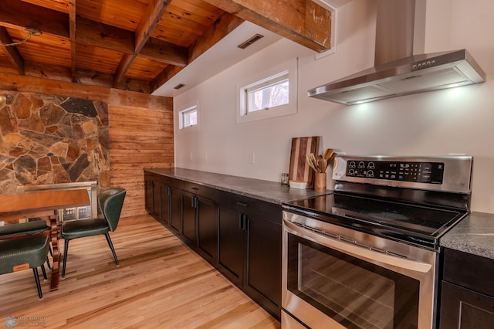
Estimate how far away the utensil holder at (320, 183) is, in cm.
195.9
